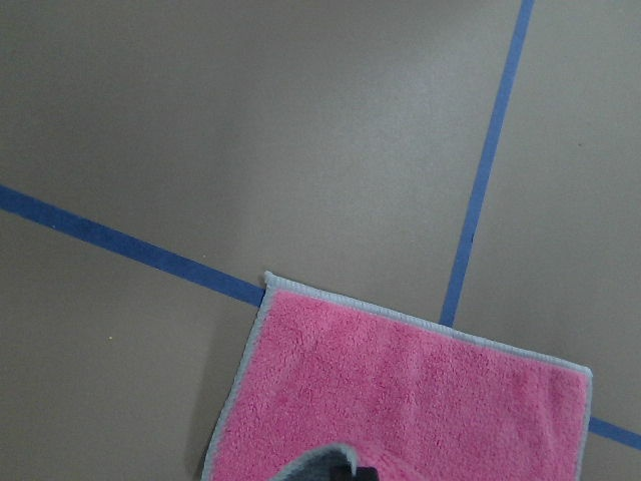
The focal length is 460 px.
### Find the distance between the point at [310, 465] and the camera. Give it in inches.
approx. 7.9 in

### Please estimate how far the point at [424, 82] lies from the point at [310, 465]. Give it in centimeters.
approx. 23.6 cm

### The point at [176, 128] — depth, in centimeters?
approx. 24.4 cm

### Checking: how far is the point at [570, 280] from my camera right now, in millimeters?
approx. 325 mm

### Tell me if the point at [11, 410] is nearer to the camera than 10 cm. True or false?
false

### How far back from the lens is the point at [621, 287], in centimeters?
approx. 34.2 cm

